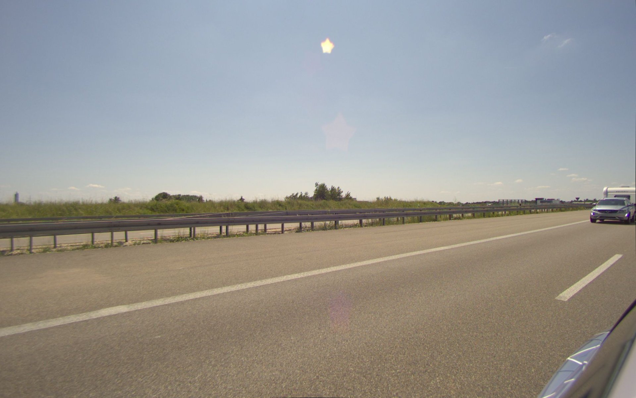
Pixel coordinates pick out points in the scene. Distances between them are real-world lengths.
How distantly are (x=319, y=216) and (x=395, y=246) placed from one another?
6450 millimetres

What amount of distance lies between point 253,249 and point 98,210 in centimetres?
1844

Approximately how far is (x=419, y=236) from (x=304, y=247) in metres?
5.29

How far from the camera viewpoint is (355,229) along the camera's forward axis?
1538 centimetres

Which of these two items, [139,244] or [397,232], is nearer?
[139,244]

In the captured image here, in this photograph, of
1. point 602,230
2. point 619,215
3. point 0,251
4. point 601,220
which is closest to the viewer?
point 0,251

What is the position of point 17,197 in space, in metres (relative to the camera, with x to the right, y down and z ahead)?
(-18.89, 0.11, 20.96)

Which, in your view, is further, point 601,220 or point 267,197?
point 267,197

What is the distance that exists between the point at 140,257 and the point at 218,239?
3648 mm

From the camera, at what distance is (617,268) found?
6.98 meters

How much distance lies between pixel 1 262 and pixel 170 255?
3619 millimetres

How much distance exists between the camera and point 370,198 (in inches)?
1722

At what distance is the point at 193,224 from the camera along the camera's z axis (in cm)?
1206

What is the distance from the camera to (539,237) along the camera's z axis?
40.8ft

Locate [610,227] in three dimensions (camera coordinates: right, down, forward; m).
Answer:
(15.24, 1.58, 16.91)

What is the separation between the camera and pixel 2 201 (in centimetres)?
2028

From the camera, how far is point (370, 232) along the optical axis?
14171 mm

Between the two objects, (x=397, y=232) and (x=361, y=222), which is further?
(x=361, y=222)

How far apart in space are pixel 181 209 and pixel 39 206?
28.6 ft

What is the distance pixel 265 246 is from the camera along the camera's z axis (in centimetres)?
1006

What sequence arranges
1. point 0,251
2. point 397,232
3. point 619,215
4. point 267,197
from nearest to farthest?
point 0,251, point 397,232, point 619,215, point 267,197

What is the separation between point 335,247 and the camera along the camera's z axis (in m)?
9.74

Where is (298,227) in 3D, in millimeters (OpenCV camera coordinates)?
(-815, 1636, 17228)
